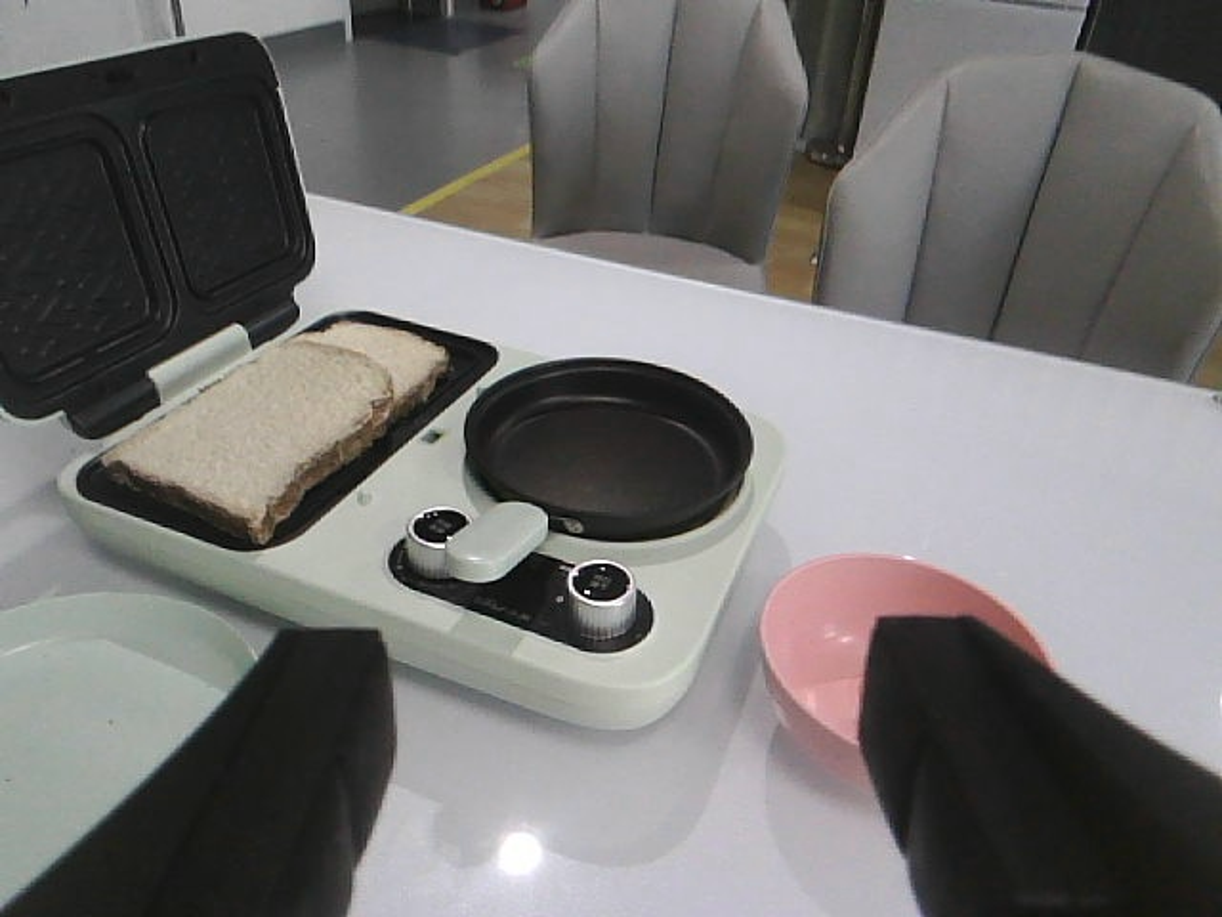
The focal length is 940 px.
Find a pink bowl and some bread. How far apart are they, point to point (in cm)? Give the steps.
Pink bowl: pixel (821, 612), depth ≈ 47.6 cm
Bread: pixel (235, 457), depth ≈ 48.6 cm
Gap in the image plane ≈ 31.0 cm
Depth gap = 48.6 − 47.6 = 1.0 cm
Straight-line distance = √(gap in the image plane² + depth gap²) = √(31.0² + 1.0²) = 31.0 cm
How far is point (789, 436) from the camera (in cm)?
68.8
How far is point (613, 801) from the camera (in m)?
0.421
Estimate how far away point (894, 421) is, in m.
0.717
